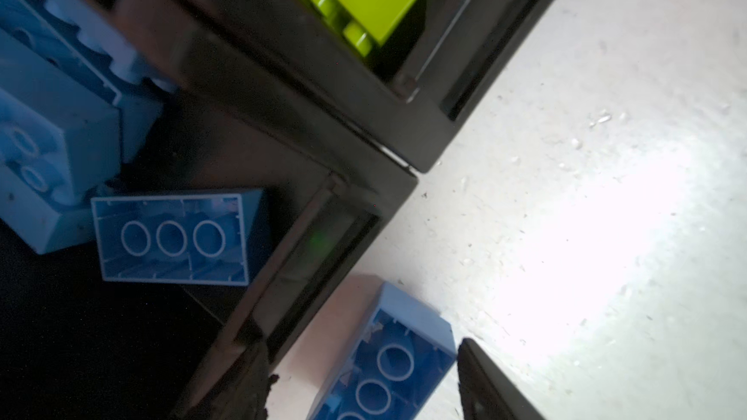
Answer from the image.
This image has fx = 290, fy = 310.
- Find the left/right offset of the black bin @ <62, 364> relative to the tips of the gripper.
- 9.7 centimetres to the left, roughly.
